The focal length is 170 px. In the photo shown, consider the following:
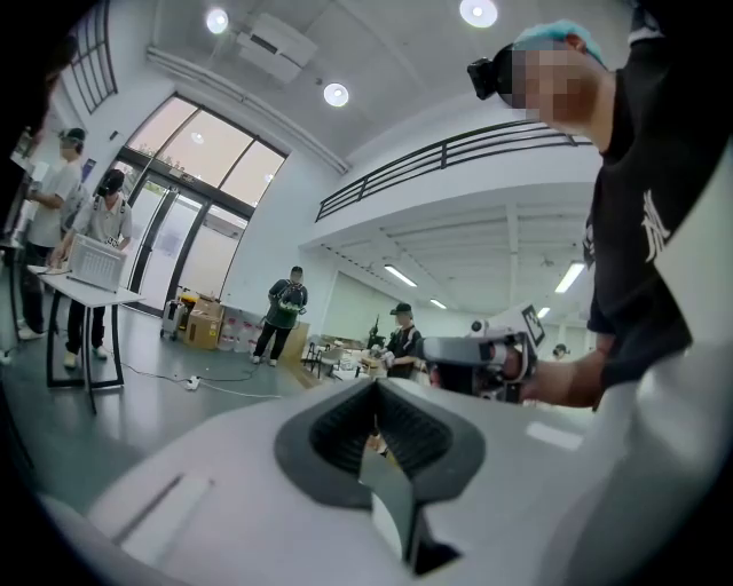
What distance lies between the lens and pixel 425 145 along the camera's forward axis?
2372mm

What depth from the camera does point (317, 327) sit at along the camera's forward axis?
4326 millimetres

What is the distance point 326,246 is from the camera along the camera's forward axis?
4.263 meters

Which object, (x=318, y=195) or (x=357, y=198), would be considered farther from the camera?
(x=318, y=195)

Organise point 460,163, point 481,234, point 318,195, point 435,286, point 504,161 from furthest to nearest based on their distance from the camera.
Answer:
point 435,286 > point 318,195 > point 481,234 > point 460,163 > point 504,161

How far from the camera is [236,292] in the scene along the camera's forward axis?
112.25 inches

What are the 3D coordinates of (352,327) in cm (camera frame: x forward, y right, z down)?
(527.9, -64.6, 110.9)

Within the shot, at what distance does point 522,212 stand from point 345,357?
14.860 feet

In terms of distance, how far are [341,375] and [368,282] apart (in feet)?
13.094

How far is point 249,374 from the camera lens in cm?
188.1

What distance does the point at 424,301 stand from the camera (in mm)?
6162

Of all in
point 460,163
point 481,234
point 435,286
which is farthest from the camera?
point 435,286

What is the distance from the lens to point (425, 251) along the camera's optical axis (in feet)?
10.383

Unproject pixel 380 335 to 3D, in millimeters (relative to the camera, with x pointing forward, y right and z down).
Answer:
(6053, 280, 1561)

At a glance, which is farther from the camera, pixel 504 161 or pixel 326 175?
pixel 326 175

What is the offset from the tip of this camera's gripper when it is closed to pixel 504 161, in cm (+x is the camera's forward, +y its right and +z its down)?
(109.9, 128.8, -134.4)

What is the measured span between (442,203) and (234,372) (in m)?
3.197

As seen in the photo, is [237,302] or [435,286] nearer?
[237,302]

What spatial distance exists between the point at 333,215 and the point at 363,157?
2.179 meters

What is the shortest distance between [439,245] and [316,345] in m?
3.590

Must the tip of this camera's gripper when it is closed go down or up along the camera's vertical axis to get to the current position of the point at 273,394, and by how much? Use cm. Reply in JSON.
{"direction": "down", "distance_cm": 113.6}

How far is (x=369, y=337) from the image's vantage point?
573.0 cm

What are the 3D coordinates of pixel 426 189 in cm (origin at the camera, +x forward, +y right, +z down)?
(175.6, 61.1, -117.9)

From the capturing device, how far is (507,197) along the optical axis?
4.029 feet

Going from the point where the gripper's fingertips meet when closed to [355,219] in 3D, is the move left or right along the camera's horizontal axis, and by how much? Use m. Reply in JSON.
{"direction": "left", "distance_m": 0.270}

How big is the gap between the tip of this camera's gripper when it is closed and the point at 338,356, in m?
3.496

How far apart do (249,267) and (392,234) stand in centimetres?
286.7
